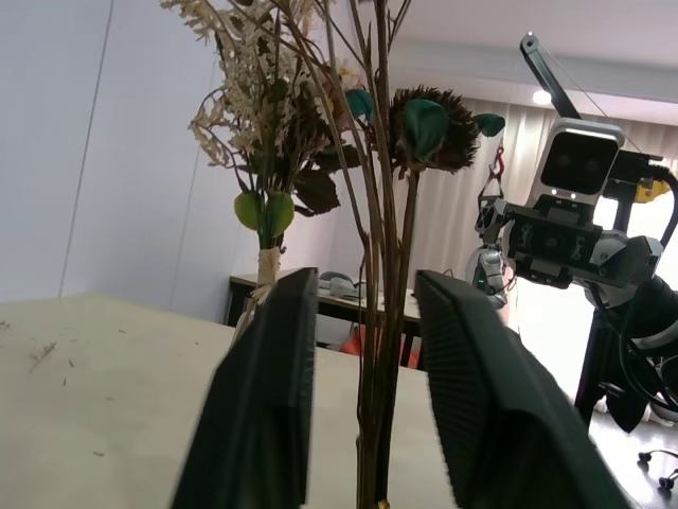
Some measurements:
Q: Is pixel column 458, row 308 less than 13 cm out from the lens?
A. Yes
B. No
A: A. Yes
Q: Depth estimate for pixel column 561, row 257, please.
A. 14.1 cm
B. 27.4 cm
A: B. 27.4 cm
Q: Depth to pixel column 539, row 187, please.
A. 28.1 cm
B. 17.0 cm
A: A. 28.1 cm
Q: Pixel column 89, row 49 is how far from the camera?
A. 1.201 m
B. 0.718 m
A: B. 0.718 m
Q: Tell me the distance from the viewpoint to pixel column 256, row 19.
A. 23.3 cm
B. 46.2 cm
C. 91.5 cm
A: A. 23.3 cm
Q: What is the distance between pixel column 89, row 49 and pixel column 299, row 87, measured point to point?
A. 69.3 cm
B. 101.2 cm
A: A. 69.3 cm
